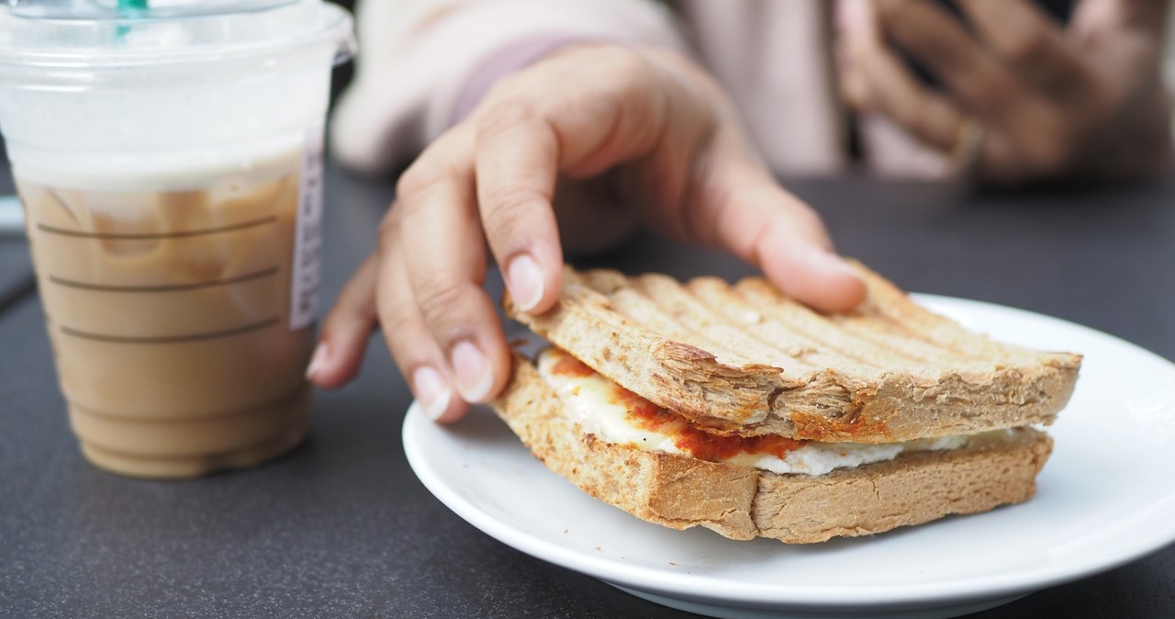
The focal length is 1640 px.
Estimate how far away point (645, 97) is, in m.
0.504
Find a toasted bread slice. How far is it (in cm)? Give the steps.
Location: (801, 358)
Edge pixels: (510, 311), (1065, 396)
Size in the image = sqrt((1065 - 510)^2 + (396 - 311)^2) = 561 px
True size ≈ 13.4 cm
Distance = focal length * true size / size in the image = 1640 * 13.4 / 561 = 39.2 cm
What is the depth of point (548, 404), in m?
0.408
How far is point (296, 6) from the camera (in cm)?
44.1
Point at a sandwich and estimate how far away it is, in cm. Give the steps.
Location: (779, 405)
Edge pixels: (511, 382), (1047, 424)
Size in the image = sqrt((1047 - 511)^2 + (424 - 382)^2) = 538 px
True size ≈ 12.6 cm
Distance = focal length * true size / size in the image = 1640 * 12.6 / 538 = 38.4 cm
